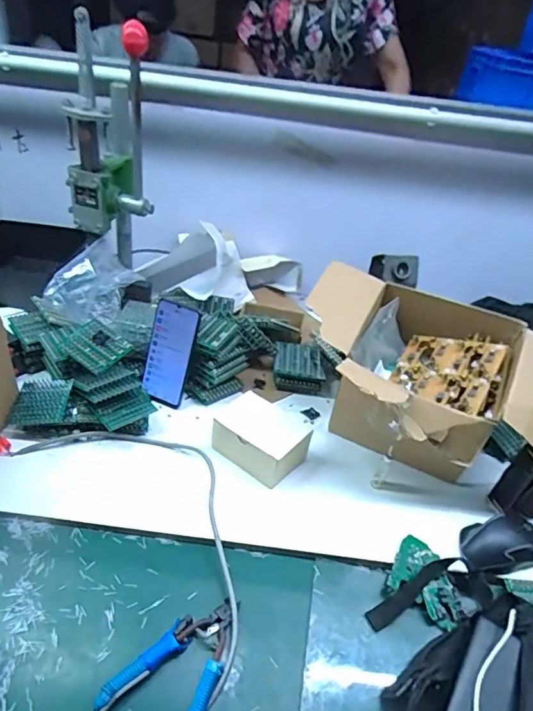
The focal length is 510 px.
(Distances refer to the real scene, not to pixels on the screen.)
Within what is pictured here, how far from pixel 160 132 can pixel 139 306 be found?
342 mm

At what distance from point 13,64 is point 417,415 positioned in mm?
862

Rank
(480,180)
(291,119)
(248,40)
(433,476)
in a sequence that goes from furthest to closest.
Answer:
1. (248,40)
2. (480,180)
3. (291,119)
4. (433,476)

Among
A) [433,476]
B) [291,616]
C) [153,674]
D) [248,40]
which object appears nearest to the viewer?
[153,674]

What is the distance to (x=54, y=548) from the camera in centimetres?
59.0

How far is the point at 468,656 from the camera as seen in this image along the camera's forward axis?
53.8 centimetres

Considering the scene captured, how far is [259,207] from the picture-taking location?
1183mm

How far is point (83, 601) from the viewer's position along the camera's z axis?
54.6 centimetres

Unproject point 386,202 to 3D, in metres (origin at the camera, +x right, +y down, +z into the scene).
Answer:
(0.256, -0.319, 1.204)

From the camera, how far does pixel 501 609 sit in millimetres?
596

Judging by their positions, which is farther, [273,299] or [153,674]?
[273,299]

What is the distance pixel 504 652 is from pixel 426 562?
128 mm

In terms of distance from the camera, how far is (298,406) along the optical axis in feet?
2.837

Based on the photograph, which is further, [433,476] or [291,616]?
[433,476]

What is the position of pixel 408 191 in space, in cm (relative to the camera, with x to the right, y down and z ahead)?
(29.6, -33.6, 118.8)

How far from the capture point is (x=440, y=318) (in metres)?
0.831

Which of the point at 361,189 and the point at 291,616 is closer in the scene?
the point at 291,616

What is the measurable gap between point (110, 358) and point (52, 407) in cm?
11.3

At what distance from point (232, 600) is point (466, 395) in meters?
0.416

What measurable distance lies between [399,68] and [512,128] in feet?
2.874

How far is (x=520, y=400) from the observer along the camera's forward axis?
0.679 metres

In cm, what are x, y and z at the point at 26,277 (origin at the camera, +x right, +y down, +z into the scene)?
(-45.1, -13.8, 94.7)

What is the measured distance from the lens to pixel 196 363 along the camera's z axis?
80.7 cm
